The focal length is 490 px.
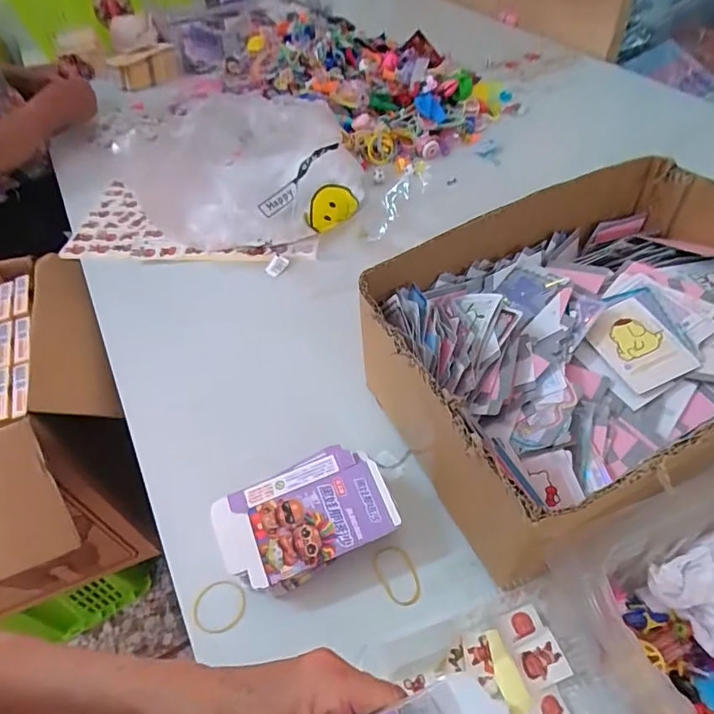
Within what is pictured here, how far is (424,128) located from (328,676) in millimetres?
885

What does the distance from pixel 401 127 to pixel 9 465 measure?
2.636 ft

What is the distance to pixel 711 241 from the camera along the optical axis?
528 mm

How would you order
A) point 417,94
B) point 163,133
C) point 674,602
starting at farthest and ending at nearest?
point 417,94, point 163,133, point 674,602

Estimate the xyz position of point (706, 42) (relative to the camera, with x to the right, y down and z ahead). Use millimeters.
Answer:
(978, -880, 1384)

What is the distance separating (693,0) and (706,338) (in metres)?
1.357

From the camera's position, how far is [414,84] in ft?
3.181

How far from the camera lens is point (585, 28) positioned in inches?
45.66

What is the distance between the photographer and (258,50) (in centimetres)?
113.2

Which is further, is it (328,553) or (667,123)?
(667,123)

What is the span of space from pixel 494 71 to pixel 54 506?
1.158 m

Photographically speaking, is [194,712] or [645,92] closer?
[194,712]

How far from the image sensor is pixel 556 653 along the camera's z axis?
38.0cm

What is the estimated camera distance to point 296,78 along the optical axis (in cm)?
103.4

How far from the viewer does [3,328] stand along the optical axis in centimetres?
70.1

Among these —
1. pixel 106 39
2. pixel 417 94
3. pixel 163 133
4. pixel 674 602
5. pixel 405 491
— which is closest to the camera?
pixel 674 602

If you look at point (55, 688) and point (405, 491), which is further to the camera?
point (405, 491)

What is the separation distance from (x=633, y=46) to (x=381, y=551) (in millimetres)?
1587

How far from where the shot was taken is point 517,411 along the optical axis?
43.8 centimetres

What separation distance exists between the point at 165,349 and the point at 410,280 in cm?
39.9

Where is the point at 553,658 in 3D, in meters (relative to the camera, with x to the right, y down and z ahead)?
(0.150, 0.231, 0.379)

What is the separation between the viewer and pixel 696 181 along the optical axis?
52.7cm

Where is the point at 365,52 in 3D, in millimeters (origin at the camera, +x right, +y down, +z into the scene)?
(18, -624, 1014)
